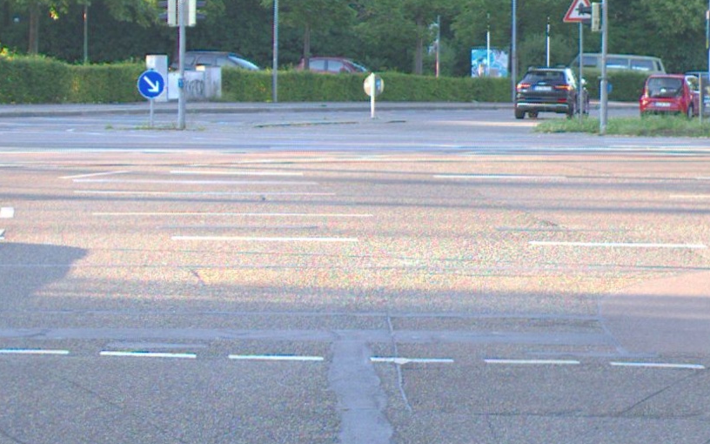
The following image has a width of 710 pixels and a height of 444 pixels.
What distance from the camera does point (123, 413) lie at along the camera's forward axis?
13.7 metres

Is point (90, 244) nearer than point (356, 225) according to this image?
Yes

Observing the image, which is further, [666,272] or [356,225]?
[356,225]

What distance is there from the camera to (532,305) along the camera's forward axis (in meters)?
19.7

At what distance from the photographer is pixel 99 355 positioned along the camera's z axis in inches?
630

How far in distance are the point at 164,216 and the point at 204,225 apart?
109 cm

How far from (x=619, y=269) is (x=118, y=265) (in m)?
3.88

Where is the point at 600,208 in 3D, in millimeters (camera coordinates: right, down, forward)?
(2424, -133, 29412)

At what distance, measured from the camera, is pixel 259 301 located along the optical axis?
63.6 ft

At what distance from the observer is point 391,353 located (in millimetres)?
16303

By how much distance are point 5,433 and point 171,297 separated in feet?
21.6

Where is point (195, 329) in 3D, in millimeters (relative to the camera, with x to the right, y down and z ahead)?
(-932, 620, 17420)

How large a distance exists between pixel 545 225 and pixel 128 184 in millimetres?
6444

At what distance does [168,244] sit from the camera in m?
24.4

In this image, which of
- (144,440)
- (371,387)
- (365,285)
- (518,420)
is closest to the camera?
(144,440)

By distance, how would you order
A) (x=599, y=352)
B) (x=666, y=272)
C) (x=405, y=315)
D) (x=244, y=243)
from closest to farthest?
(x=599, y=352) < (x=405, y=315) < (x=666, y=272) < (x=244, y=243)

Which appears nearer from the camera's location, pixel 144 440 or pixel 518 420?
pixel 144 440

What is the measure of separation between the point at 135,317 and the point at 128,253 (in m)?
5.42

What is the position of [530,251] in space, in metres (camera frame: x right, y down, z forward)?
(1.45, 0.24, 24.73)

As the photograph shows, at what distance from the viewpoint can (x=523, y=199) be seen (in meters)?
30.4

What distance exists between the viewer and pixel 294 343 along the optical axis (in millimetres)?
16656

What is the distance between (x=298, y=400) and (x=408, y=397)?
56 centimetres

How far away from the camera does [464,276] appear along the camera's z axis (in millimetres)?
22056
